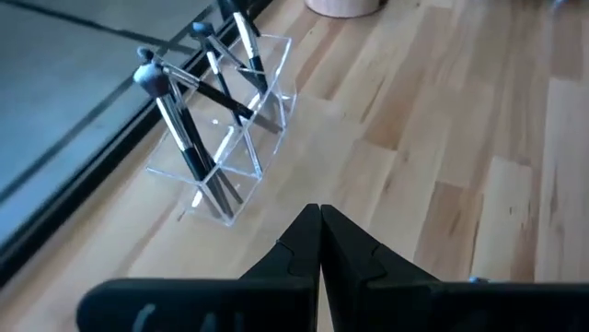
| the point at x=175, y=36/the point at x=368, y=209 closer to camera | The point at x=368, y=209. |
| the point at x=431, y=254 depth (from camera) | 24.8 cm. |
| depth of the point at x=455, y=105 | 33.6 cm. |
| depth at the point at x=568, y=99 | 32.7 cm. |
